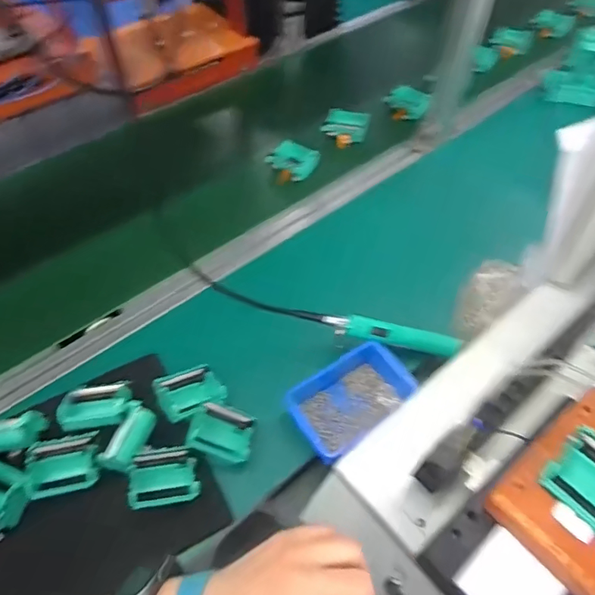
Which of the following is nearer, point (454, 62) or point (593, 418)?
point (593, 418)

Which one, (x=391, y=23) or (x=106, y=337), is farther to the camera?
(x=391, y=23)

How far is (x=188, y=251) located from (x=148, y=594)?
845 mm

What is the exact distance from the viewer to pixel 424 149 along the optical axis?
0.98m

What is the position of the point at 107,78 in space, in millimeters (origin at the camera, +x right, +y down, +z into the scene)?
(-383, -442, 985)

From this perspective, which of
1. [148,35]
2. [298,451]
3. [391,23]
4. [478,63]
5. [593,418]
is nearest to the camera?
[593,418]

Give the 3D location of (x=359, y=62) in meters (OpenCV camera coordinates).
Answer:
(0.173, -0.659, 1.368)

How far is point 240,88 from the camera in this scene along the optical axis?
1.08 m

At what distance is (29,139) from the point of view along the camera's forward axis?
935 millimetres

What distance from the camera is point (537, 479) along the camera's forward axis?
1.214 ft

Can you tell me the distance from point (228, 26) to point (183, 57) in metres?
0.14

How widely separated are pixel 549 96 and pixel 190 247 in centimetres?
82.9

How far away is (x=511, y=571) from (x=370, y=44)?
133.7 centimetres

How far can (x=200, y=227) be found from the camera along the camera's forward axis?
1092 millimetres

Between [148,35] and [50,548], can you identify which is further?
[148,35]

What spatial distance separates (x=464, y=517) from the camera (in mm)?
382

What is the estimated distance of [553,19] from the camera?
1.25 m

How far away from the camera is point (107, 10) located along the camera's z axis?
934 millimetres

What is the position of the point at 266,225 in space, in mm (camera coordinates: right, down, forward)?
(-53, -124, 845)

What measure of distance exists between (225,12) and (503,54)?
0.70 m

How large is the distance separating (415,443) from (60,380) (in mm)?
472

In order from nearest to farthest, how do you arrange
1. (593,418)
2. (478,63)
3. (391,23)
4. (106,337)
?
(593,418) → (106,337) → (478,63) → (391,23)

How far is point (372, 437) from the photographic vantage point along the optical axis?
1.609 ft
